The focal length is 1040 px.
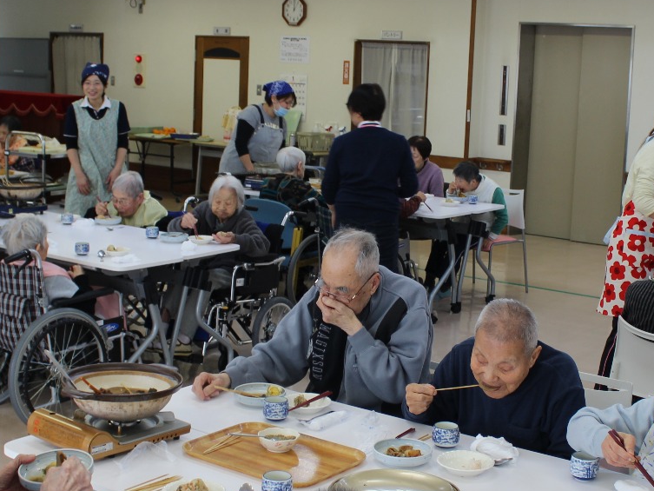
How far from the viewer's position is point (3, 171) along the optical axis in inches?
343

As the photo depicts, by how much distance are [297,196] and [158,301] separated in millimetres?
2205

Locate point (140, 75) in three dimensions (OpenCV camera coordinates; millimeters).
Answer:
(-2450, -2239, 13795)

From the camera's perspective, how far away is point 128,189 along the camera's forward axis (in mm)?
6169

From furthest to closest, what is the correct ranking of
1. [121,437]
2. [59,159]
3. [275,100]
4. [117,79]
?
[117,79], [59,159], [275,100], [121,437]

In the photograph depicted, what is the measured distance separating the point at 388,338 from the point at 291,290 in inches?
129

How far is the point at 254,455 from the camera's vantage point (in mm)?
2758

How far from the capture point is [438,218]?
714 centimetres

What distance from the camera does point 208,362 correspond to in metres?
5.73

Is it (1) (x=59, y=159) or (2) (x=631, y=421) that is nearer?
(2) (x=631, y=421)

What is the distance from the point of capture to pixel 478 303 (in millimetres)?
7892

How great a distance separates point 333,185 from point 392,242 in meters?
0.47

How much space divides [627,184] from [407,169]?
1.50 m

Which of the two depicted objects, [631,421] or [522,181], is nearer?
[631,421]

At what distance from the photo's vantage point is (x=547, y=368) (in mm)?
2974

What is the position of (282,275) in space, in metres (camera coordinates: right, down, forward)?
(-0.32, 0.22, 7.68)

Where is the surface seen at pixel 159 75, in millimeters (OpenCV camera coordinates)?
(-2171, -2210, 13604)

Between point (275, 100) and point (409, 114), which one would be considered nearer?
point (275, 100)

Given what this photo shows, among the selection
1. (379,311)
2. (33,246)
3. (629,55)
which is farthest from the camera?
(629,55)

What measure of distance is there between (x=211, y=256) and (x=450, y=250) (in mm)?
2438

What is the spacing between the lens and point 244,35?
12662 millimetres

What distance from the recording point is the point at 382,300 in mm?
3423

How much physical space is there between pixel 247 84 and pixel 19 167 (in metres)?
3.42
